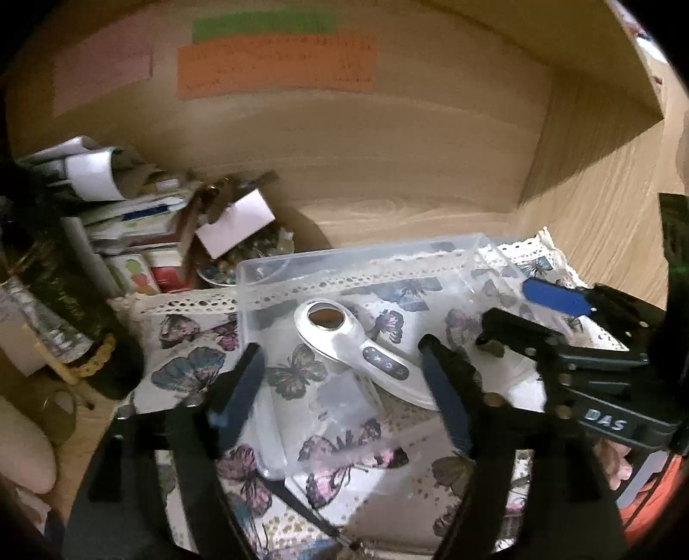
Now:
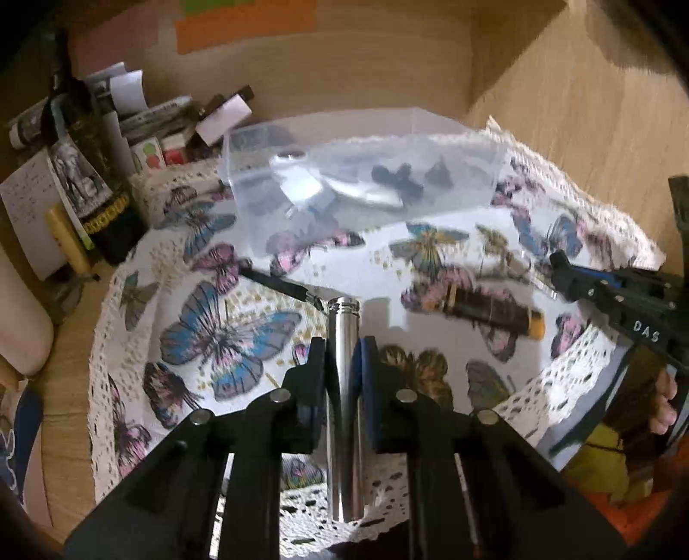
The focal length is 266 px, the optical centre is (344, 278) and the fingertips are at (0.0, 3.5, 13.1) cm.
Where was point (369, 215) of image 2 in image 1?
[415, 421]
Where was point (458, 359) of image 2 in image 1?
out of view
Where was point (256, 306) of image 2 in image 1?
[296, 536]
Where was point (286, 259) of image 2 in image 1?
[324, 481]
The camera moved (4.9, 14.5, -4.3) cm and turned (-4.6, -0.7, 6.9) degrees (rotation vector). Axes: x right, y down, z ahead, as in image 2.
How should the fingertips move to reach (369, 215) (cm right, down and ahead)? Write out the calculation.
In image 1: (415, 421)
Lens distortion: too large to triangulate
Depth by eye ~ 21.3 cm
Right of the camera ~ 2.0 cm
Down from the camera ~ -5.2 cm
Offset = (right, down, depth) - fingertips = (2.0, -5.2, 21.3) - (0.0, 3.5, 13.1) = (2.0, -8.7, 8.2) cm
Is that point where the fingertips would close? no
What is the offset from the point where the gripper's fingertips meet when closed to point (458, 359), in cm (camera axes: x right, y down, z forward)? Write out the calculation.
In image 1: out of view, so can't triangulate
Depth by eye ~ 14.0 cm
Right of the camera ~ 6.7 cm
Down from the camera ~ 4.7 cm
Offset = (right, down, depth) - fingertips = (6.7, 4.7, 14.0) - (0.0, 3.5, 13.1) = (6.7, 1.2, 0.9) cm
Is that point where the fingertips would close? no
